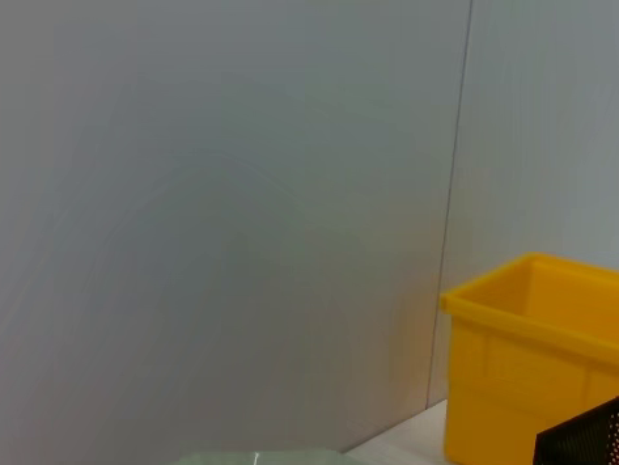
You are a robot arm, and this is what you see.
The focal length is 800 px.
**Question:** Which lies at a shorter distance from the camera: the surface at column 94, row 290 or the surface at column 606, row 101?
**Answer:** The surface at column 94, row 290 sits closer.

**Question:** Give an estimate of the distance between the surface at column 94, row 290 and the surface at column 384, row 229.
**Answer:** Somewhere around 21.8 centimeters.

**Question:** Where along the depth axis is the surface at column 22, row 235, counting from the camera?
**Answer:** Roughly 33.9 centimeters.

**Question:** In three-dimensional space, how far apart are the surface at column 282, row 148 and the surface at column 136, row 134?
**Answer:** Roughly 9.7 centimeters.

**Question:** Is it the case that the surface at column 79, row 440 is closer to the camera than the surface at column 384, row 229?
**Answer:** yes

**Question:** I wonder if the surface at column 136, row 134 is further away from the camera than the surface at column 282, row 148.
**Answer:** no

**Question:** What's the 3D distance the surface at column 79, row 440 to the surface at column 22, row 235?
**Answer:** Estimated: 11.2 centimeters.

